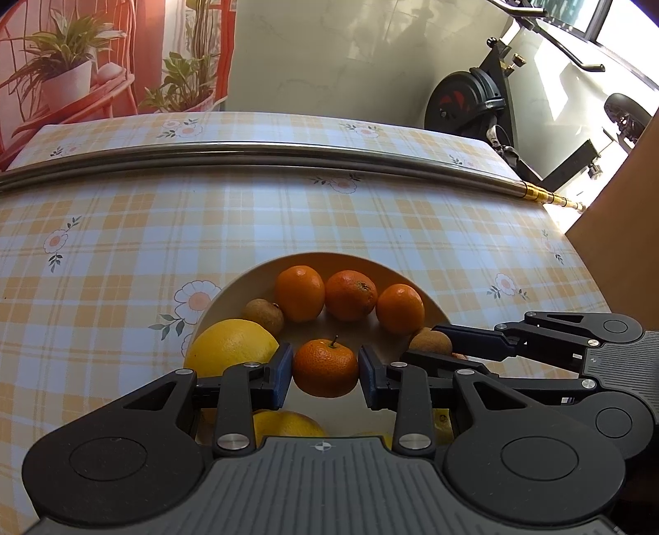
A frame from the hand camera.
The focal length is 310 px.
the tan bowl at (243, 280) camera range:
8in
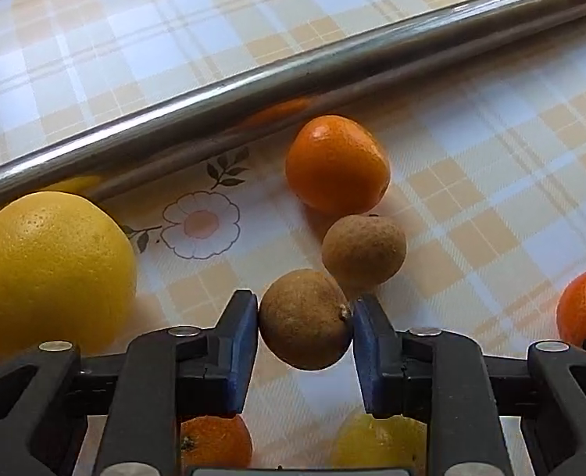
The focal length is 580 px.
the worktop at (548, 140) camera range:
10in
